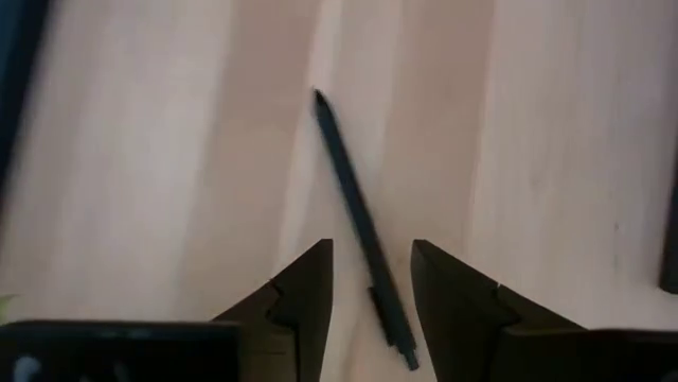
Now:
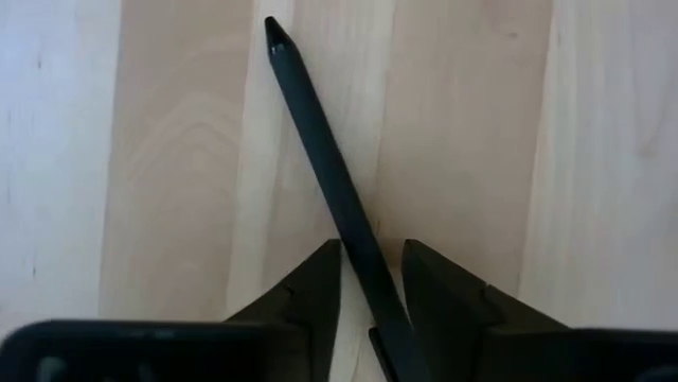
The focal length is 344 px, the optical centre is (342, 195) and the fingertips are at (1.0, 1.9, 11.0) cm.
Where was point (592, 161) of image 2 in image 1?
[505, 189]
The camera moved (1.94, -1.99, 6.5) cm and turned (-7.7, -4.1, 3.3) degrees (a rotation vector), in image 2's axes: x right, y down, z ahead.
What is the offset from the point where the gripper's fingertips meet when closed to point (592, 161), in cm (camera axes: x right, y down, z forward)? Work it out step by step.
Same point in image 1: (505, 189)
Lens distortion: small
Corrected for the turn = (505, 189) rotated by (7.7, 4.1, -3.3) degrees = (537, 131)
Disparity in x = 537 - 592 = -55 px
Pixels from centre = 537 - 342 = 195 px
Depth = (focal length · move right - pixels from centre · move ahead) / disparity = (344 · 1.94 - 195 · 6.5) / (-55) = (667.36 - 1267.5) / (-55) = -600.14 / (-55) = 10.9 cm
Right of the camera = (x - centre x) · depth / focal length = (592 - 342) · 10.9 / 344 = 7.9 cm
Down from the camera = (y - centre y) · depth / focal length = (161 - 195) · 10.9 / 344 = -1.1 cm
Offset = (right, down, depth) - fingertips = (7.9, -1.1, 10.9) - (1.0, 1.9, 11.0) = (6.9, -3.0, -0.1) cm
Between the fingers? no
